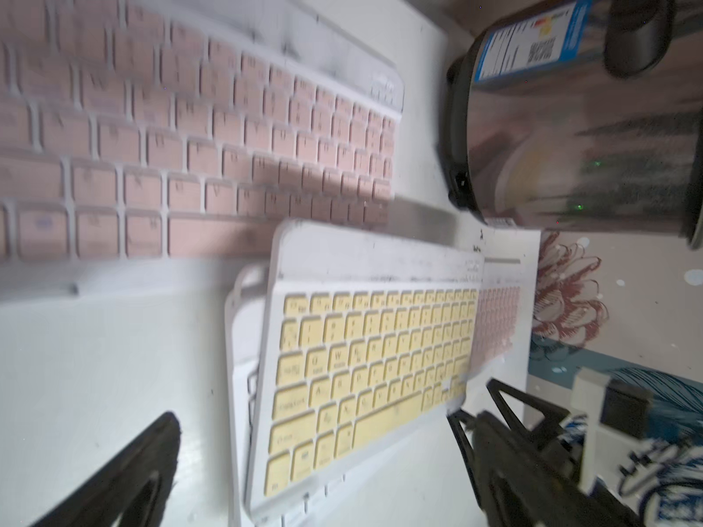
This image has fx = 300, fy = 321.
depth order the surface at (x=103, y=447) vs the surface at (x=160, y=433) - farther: The surface at (x=103, y=447)
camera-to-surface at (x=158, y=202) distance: 12.5 cm
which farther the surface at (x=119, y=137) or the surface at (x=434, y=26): The surface at (x=434, y=26)
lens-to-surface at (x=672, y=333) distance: 53.2 cm
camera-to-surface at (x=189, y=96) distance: 12.9 cm
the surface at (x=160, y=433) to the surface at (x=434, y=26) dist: 33.9 cm
